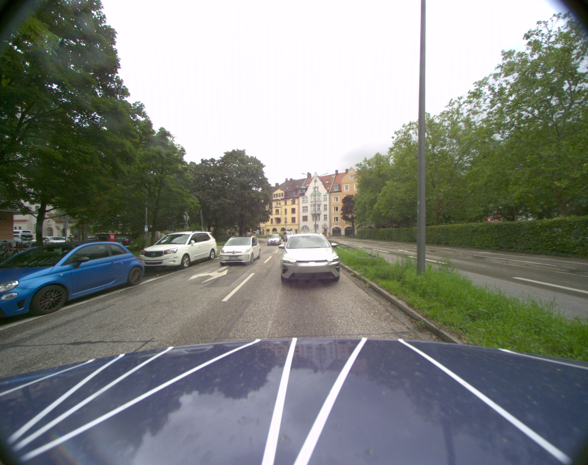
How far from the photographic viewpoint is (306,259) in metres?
5.86

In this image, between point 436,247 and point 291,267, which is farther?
point 436,247

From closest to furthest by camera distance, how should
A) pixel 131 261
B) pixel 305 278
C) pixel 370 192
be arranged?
pixel 305 278 → pixel 131 261 → pixel 370 192

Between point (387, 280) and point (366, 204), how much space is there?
34076mm

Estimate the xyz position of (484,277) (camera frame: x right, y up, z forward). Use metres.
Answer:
(6.63, -1.49, 7.22)

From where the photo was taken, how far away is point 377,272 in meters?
6.79

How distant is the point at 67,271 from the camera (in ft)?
15.5

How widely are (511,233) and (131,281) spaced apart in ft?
64.3

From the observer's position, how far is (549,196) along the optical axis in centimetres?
1323

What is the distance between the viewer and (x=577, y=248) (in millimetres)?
9902

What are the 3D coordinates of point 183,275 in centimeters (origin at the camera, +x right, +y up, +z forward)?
(-474, -174, 874)

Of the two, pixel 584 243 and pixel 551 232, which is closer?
pixel 584 243

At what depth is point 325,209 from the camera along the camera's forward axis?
246 ft

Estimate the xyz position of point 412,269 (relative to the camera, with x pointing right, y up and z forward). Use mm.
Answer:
(3100, -927, 5479)

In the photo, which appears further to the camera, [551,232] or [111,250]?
[551,232]

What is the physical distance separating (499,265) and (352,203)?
2081 inches

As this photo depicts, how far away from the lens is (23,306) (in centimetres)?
392

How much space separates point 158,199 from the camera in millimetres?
19970

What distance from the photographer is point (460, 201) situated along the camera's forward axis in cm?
2416

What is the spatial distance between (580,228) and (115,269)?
19.1 metres

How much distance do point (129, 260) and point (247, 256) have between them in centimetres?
465

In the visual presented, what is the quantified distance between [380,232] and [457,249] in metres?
16.8

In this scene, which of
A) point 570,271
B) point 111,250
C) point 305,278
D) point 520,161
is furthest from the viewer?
point 520,161
